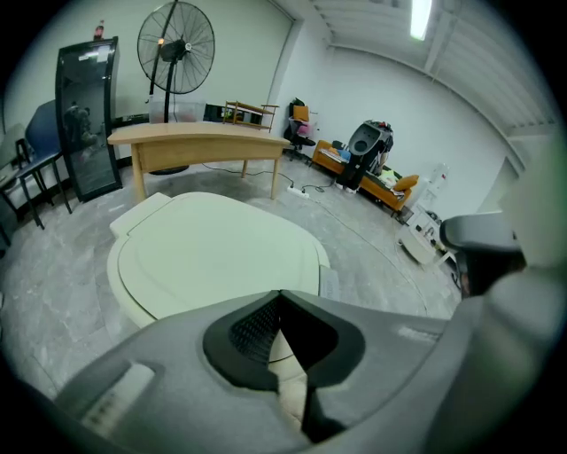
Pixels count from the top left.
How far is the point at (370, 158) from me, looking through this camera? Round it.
61 inches
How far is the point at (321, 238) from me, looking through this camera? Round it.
34 inches
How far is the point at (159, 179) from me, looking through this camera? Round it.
33 inches
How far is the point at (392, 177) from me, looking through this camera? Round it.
69 inches
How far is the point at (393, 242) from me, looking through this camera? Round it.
46 inches
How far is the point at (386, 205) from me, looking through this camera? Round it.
83 inches
